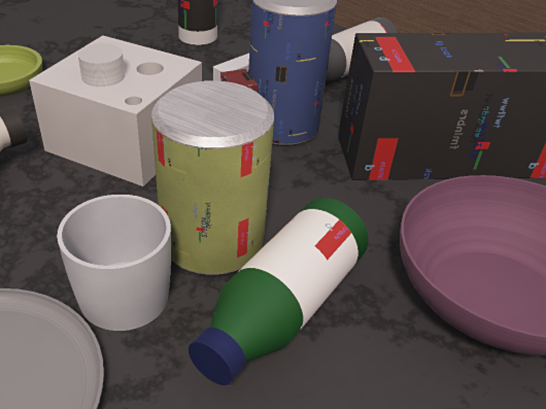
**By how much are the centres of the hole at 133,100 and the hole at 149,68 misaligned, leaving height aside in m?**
0.053

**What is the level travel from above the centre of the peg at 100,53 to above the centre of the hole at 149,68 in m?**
0.039

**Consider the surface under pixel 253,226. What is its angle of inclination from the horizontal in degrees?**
90

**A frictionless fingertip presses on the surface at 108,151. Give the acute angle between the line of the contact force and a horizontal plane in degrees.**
0

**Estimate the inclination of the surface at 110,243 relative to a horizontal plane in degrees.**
85

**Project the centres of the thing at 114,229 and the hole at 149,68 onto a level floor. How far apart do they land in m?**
0.188

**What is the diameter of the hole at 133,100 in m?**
0.013

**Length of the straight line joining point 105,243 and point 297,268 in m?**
0.132

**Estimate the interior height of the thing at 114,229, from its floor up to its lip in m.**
0.054

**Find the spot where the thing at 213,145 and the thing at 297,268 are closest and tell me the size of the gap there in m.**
0.013

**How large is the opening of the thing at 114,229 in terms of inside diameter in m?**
0.061

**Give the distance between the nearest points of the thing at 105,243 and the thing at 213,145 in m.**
0.008

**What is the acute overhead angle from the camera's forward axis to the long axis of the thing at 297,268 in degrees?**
30

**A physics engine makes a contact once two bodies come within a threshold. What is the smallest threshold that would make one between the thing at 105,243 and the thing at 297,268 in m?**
0.035

